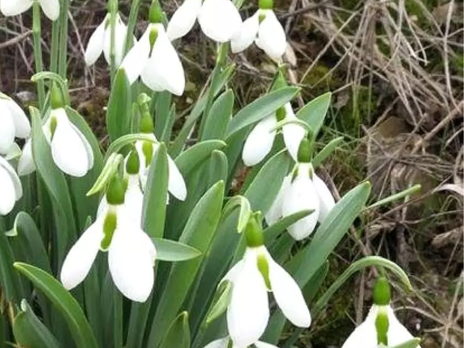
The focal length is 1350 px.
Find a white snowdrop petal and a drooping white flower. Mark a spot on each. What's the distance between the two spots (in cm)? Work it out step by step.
White snowdrop petal: at (131, 259), depth ≈ 44.5 cm
Drooping white flower: at (257, 290), depth ≈ 44.6 cm
Offset in the image plane ≈ 4.3 cm
Depth offset = 44.6 − 44.5 = 0.1 cm
Straight-line distance = √(offset in the image plane² + depth offset²) = √(4.3² + 0.1²) = 4.3 cm
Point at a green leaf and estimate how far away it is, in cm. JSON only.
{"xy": [76, 332], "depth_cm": 50.0}
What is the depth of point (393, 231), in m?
0.709
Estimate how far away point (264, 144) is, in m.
0.542
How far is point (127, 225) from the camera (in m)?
0.449
